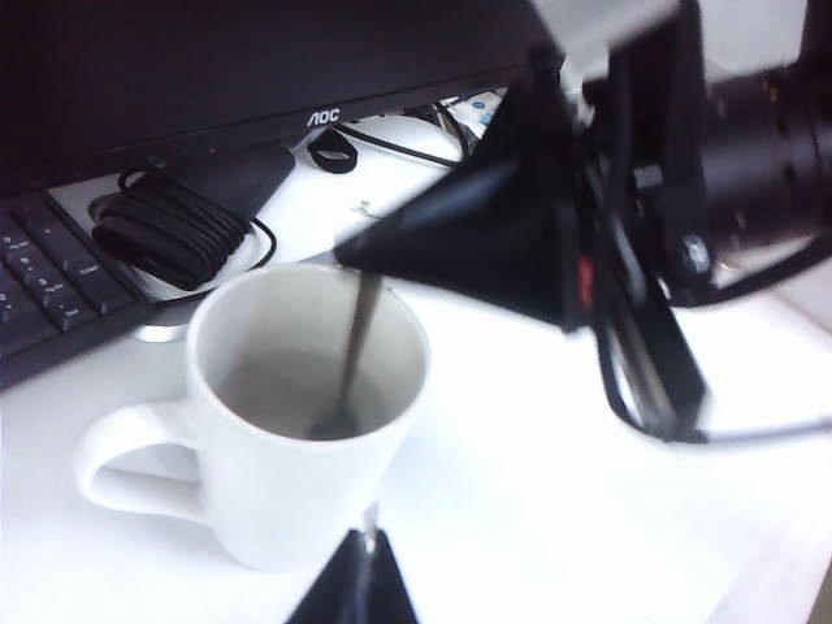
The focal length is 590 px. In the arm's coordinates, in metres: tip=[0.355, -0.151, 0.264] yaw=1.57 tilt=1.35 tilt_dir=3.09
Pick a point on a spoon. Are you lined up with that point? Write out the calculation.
Spoon: pixel (352, 355)
Spot straight below the gripper: below the image
Offset right in the image ≈ -0.003 m
Offset up in the image ≈ 0.122 m
Image right, in the arm's axes = (cos(yaw), sin(yaw)) = (cos(1.57), sin(1.57)) = (0.001, 1.000)
Image up, in the arm's axes = (-sin(yaw), cos(yaw)) = (-1.000, 0.001)
Move = offset right · image right + offset up · image up = -0.003 · (0.001, 1.000) + 0.122 · (-1.000, 0.001) = (-0.122, -0.003) m
New position = tip + move = (0.355, -0.151) + (-0.122, -0.003) = (0.233, -0.154) m
Distance to move = √((-0.122)² + (-0.003)²) = 0.122 m
Lined up (within 0.02 m)? 0.122 ≥ 0.02, so no
